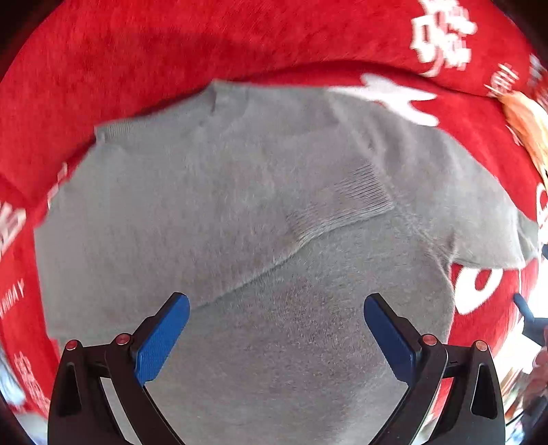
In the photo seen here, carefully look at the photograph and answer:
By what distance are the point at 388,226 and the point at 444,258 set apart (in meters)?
0.065

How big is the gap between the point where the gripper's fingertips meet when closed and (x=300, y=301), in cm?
2.3

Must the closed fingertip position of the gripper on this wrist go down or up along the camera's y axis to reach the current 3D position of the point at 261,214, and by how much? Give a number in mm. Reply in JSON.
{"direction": "up", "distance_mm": 49}

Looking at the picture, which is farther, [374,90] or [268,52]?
[374,90]

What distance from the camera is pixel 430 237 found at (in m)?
0.145

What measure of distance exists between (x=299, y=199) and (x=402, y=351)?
121 mm

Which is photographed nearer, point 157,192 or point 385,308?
point 385,308

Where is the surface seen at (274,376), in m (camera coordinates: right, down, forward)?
(-0.001, 0.105, 0.130)

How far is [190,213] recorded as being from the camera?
0.507 ft

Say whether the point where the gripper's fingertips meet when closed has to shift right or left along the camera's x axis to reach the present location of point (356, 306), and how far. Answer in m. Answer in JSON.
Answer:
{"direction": "right", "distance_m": 0.058}

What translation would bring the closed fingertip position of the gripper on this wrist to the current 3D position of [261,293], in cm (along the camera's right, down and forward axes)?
(-0.9, 0.6, 1.2)

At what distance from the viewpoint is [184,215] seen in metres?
0.154

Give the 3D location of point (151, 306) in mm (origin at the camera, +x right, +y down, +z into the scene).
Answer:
(-99, 58, 140)

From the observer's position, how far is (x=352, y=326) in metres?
0.136

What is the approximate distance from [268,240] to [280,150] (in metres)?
0.074

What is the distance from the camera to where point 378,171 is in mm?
156

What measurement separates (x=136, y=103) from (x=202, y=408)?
29.0 centimetres

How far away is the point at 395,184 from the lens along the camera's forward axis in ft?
0.505

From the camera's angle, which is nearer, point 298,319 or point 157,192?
point 298,319

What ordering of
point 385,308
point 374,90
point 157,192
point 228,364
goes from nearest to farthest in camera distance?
point 385,308, point 228,364, point 157,192, point 374,90

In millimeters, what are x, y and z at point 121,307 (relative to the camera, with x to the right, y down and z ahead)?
(-133, 64, 138)

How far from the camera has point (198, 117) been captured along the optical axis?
6.85 inches

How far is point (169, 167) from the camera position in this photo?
0.163m

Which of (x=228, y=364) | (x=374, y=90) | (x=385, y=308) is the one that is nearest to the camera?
(x=385, y=308)

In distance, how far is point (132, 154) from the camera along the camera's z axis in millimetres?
166

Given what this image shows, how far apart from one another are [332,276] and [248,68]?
0.662 feet

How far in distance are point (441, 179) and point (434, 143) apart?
4.5cm
